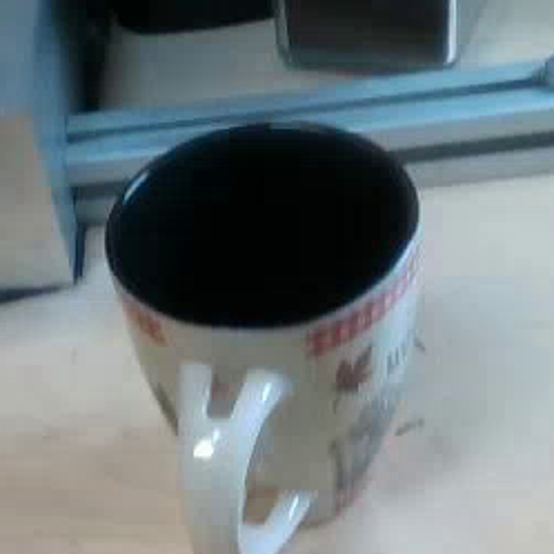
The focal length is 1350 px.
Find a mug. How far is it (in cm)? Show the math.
Position in the image: (263, 241)
Edges: (232, 129), (345, 506)
Size in pixels = sqrt((345 - 232)^2 + (506 - 129)^2) = 394 px
True size: about 11.5 cm
Distance = focal length * true size / size in pixels = 1350 * 11.5 / 394 = 39.4 cm
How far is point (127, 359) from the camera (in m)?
0.476
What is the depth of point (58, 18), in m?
0.523
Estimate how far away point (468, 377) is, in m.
0.446
